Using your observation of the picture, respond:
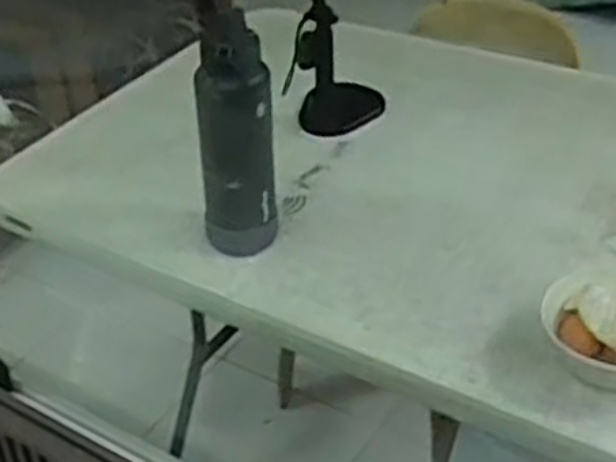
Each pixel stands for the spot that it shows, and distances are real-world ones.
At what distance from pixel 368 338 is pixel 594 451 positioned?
0.883 ft

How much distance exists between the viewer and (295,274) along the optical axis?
1.202m

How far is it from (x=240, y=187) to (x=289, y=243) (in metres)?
0.099

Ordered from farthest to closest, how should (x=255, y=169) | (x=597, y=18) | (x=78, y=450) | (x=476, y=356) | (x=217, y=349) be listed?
(x=597, y=18)
(x=217, y=349)
(x=78, y=450)
(x=255, y=169)
(x=476, y=356)

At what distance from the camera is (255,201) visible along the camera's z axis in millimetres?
1201

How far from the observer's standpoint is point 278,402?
1.934m

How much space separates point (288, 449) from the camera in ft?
6.139

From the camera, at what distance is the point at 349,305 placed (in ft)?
3.849

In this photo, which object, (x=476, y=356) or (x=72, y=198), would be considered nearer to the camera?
(x=476, y=356)

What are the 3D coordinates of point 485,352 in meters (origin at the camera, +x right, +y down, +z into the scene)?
(0.195, 0.134, 1.082)

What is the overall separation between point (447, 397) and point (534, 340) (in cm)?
15.9

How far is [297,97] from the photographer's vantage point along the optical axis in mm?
1464

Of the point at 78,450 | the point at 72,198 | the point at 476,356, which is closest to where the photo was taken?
the point at 476,356

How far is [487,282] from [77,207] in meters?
0.547

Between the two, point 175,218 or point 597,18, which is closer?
point 175,218

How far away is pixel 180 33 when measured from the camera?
2831mm

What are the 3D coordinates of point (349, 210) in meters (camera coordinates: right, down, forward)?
(0.055, -0.027, 1.316)

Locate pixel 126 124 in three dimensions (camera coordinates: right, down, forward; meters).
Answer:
(-0.265, -0.155, 1.396)

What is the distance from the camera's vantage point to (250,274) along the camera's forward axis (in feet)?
3.924

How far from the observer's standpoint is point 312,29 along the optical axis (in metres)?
1.403

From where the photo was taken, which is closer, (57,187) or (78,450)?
(57,187)

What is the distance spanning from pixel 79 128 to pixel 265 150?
33.9 cm

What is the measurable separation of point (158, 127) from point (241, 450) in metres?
0.737
